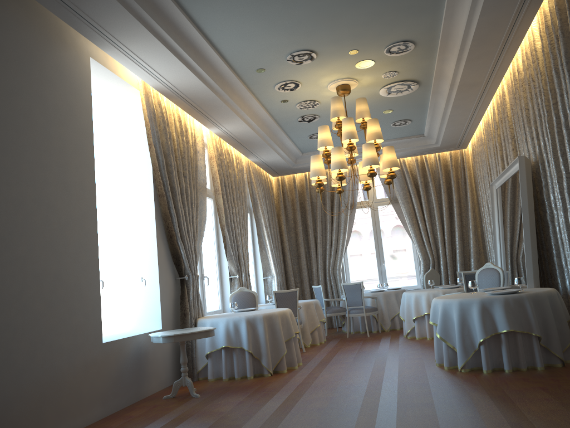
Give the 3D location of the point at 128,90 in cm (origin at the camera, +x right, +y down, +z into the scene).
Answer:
(-217, -171, 683)

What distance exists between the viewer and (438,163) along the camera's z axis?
1233cm

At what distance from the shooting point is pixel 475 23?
5.97 metres

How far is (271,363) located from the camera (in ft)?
22.5

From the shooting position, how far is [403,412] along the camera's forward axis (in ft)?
14.1

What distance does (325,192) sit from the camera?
42.3 ft

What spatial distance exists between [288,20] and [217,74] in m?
1.52

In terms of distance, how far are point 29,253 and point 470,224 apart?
10079 millimetres

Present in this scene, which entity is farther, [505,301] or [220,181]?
[220,181]

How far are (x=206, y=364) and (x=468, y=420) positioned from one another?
3.97 m

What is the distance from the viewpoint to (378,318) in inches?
408

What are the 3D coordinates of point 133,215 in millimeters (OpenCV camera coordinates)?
(-2140, 20, 6964)

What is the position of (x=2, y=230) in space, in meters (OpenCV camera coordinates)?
(-2.40, 0.14, 4.19)

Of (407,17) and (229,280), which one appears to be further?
(229,280)

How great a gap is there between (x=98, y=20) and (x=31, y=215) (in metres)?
2.11

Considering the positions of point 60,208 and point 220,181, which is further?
point 220,181

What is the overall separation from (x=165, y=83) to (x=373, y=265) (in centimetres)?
1389

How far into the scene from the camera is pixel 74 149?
5.30m

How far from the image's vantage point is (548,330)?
5568 millimetres

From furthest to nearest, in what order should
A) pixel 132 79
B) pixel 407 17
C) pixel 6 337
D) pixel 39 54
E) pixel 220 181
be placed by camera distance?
pixel 220 181, pixel 132 79, pixel 407 17, pixel 39 54, pixel 6 337

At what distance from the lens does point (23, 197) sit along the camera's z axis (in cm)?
447

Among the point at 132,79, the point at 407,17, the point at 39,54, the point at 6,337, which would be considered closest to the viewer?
the point at 6,337

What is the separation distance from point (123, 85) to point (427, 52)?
4.33m
